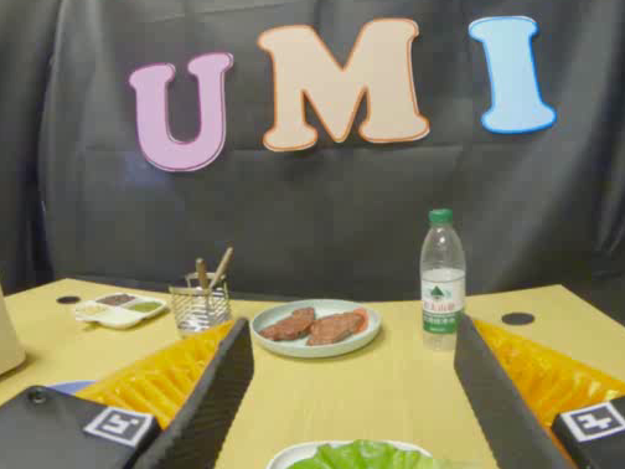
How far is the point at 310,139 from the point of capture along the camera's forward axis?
2.879 ft

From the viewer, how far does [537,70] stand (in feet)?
2.445

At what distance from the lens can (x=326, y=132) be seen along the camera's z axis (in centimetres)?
86.9

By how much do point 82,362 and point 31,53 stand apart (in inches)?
40.08

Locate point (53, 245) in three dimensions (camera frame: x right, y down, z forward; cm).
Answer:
(-78.1, 7.4, 105.4)

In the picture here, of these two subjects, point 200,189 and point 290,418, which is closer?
point 290,418

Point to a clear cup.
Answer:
(199, 307)

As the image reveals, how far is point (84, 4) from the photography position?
0.947 meters

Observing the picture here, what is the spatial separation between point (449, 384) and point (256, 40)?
90.2 cm

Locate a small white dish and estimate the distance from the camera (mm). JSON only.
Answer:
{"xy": [118, 309], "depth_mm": 713}

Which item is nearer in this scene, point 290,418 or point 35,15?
point 290,418

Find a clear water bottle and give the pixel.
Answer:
(442, 278)

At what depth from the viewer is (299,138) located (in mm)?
882

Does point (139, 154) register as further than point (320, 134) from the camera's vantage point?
Yes

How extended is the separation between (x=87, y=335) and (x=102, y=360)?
109 mm

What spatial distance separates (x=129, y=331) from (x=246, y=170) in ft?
1.602

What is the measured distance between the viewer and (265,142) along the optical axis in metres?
0.899

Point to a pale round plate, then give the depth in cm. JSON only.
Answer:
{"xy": [318, 348], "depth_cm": 54.1}

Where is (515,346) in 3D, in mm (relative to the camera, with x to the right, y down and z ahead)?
(66, 46, 121)

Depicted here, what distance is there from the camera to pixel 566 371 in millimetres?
98

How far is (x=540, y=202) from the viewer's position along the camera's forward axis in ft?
2.544
